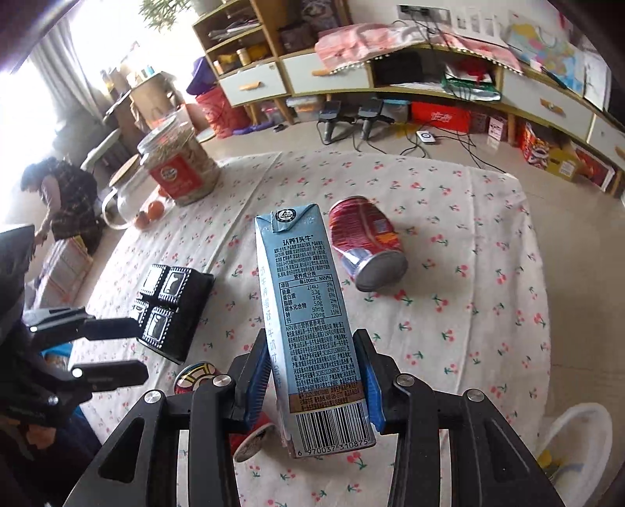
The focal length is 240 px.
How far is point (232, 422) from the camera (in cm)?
6.3
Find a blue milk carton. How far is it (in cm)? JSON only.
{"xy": [309, 324], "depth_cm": 9.2}
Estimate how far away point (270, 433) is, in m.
0.176
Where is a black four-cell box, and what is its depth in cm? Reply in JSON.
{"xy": [170, 304], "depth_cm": 23.3}
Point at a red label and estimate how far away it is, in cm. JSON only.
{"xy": [177, 168], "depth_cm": 31.2}
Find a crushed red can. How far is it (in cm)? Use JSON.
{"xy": [366, 241], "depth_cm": 21.3}
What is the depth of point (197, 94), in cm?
98.2
